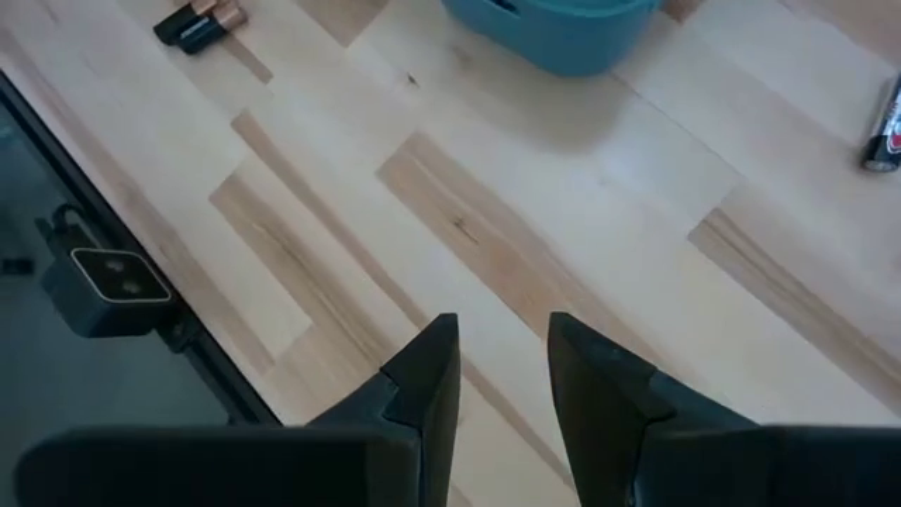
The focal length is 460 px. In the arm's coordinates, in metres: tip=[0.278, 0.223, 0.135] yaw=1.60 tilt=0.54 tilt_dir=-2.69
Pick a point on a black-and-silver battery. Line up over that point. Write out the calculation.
Black-and-silver battery: pixel (874, 149)
Going straight down, the gripper lands at: (538, 327)
Offset right in the image: about 0.160 m
Offset up in the image: about 0.084 m
Image right, in the arm's axes = (cos(yaw), sin(yaw)) = (cos(1.60), sin(1.60)) = (-0.029, 1.000)
Image up, in the arm's axes = (-sin(yaw), cos(yaw)) = (-1.000, -0.029)
Move = offset right * image right + offset up * image up = 0.160 * (-0.029, 1.000) + 0.084 * (-1.000, -0.029) = (-0.089, 0.158) m
Goal = tip + move = (0.278, 0.223) + (-0.089, 0.158) = (0.189, 0.381) m
Length of the move = sqrt((-0.089)^2 + 0.158^2) = 0.181 m
Lined up to begin with (within 0.02 m)? 0.181 >= 0.02, so no
